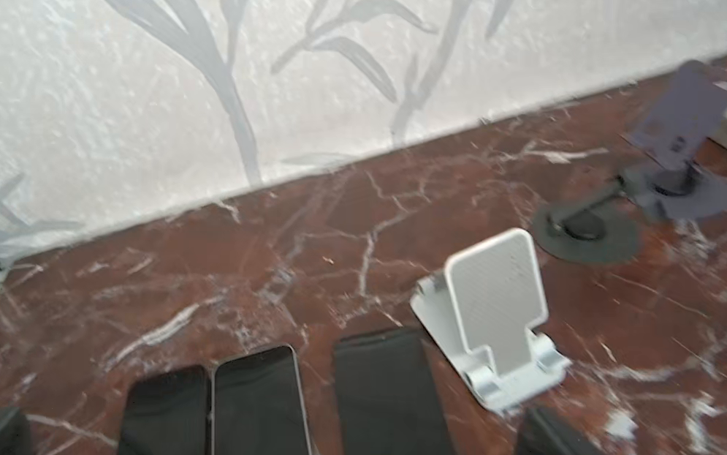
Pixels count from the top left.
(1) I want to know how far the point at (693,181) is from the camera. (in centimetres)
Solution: 52.2 cm
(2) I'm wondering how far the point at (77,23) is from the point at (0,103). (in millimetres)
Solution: 137 mm
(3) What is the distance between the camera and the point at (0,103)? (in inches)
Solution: 20.0 in
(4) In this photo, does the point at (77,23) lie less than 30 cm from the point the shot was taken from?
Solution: no
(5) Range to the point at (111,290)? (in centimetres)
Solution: 51.7 cm
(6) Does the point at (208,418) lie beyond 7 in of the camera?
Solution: yes
